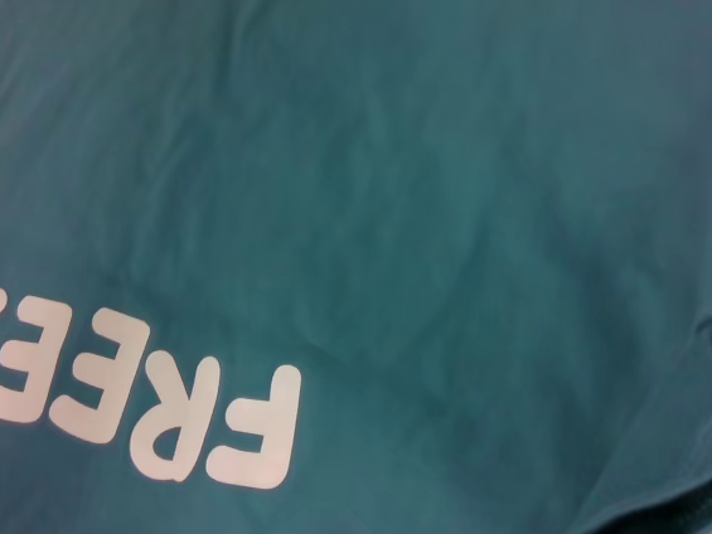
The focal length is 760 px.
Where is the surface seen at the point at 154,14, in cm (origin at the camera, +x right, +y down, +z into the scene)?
(-10.1, -12.6, 38.7)

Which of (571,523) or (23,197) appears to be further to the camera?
(23,197)

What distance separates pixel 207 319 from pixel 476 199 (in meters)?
0.121

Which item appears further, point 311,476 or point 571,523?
point 311,476

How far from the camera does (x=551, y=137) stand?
0.985ft

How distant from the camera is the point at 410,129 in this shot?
32.1cm

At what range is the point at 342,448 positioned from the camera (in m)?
0.282

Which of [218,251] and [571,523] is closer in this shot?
[571,523]

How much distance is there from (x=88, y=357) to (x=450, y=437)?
16.1 cm

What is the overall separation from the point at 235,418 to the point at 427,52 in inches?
6.86

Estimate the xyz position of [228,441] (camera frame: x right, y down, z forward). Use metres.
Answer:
(-0.050, 0.068, 0.297)

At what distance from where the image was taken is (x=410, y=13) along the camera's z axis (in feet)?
1.121

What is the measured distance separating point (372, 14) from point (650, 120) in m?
0.132

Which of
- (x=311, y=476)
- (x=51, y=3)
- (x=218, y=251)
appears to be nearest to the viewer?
(x=311, y=476)

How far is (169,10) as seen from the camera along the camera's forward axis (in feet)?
1.263

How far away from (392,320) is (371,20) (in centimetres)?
14.2

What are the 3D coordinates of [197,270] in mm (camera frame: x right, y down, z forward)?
(-68, 1, 328)

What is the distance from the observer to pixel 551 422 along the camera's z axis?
0.261 meters

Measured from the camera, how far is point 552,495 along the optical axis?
0.252 meters

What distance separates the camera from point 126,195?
35.2 centimetres

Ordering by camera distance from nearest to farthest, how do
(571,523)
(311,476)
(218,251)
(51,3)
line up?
(571,523) → (311,476) → (218,251) → (51,3)

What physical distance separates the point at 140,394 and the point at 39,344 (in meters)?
0.058

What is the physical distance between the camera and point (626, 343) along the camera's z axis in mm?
263
